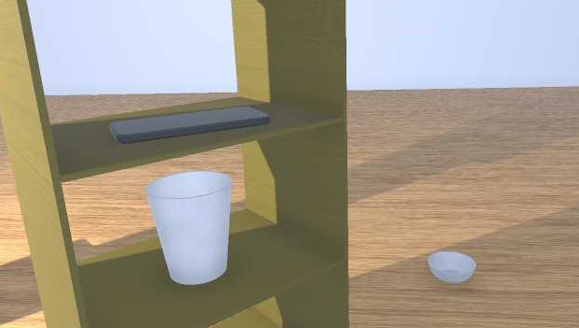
Between the bowl at (451, 265) and the cup at (192, 223), the object deeper in the scene is the bowl.
The scene depth at the phone at (187, 124) is 461 mm.
In the comparison between pixel (311, 148) and pixel (238, 320), the closer to the camera is pixel (311, 148).
